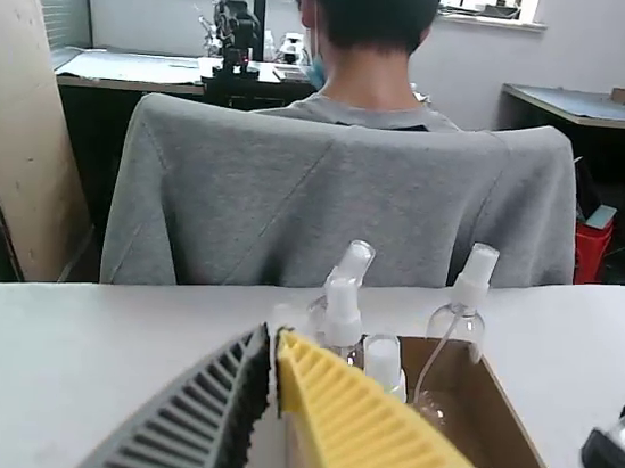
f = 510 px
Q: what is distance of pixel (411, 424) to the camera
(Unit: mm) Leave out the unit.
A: 92
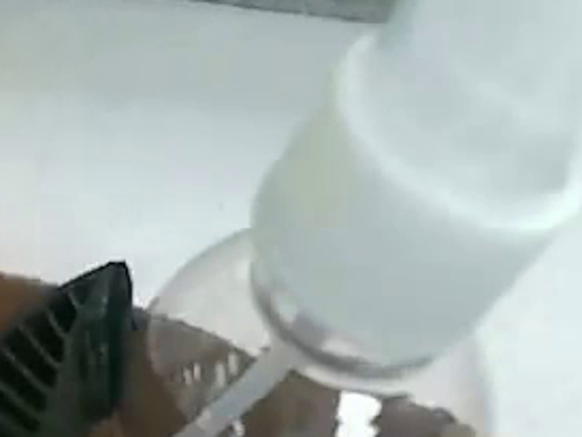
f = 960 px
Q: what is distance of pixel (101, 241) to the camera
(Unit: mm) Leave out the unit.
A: 241
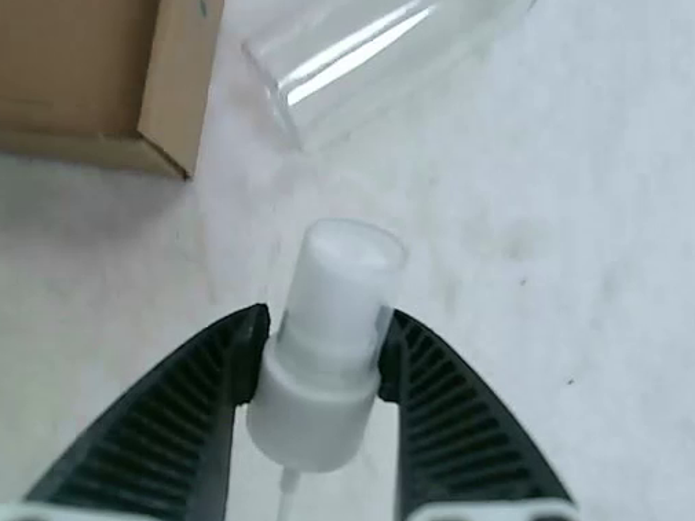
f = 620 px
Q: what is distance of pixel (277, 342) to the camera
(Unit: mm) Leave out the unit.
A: 130
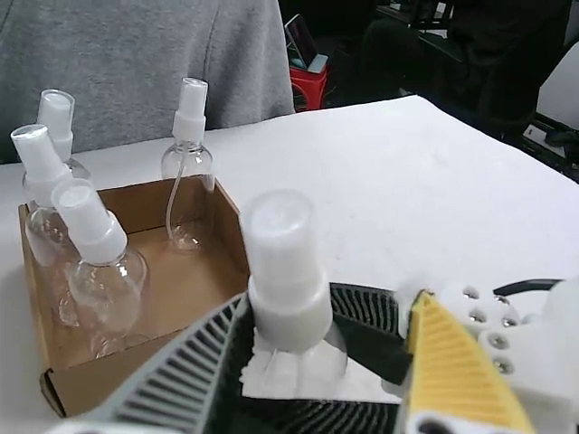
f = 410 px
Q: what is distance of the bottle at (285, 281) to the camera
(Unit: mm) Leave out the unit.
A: 107
